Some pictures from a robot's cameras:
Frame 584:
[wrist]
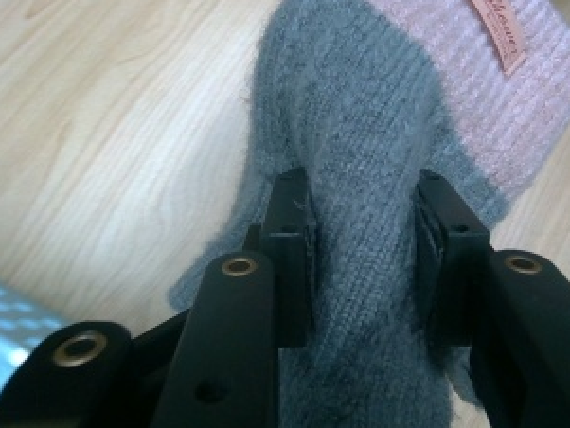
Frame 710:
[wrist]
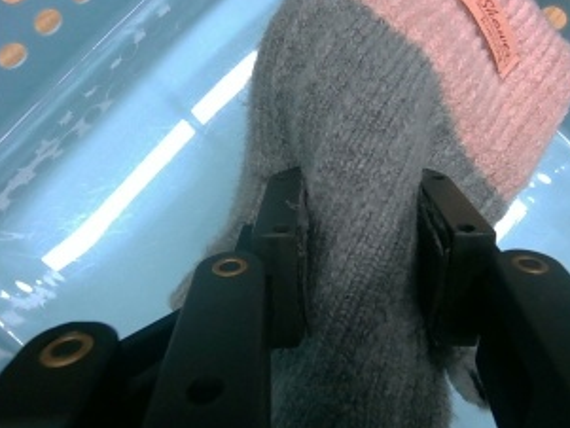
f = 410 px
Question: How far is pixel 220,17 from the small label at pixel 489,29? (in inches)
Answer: 4.1 inches

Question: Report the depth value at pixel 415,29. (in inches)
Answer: 3.8 inches

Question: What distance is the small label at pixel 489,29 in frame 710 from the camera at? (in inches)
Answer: 3.9 inches

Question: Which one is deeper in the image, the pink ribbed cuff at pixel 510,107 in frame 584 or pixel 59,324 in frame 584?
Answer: pixel 59,324 in frame 584

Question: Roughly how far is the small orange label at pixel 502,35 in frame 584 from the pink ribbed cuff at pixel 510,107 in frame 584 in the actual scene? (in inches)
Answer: 0.8 inches

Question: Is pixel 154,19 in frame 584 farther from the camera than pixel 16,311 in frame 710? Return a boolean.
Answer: true

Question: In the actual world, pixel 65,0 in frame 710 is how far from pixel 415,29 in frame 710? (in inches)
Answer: 4.3 inches

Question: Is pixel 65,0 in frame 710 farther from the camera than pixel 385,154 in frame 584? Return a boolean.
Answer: true

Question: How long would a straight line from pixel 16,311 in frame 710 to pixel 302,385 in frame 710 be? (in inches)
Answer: 4.6 inches

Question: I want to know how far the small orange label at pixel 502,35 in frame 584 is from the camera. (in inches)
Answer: 4.1 inches

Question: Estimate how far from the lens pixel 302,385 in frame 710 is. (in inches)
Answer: 3.4 inches

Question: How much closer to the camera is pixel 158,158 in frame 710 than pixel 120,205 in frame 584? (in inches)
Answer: 2.9 inches

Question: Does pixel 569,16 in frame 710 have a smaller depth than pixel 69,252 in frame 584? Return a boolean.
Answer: true

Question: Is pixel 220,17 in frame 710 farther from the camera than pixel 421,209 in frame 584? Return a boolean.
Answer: true

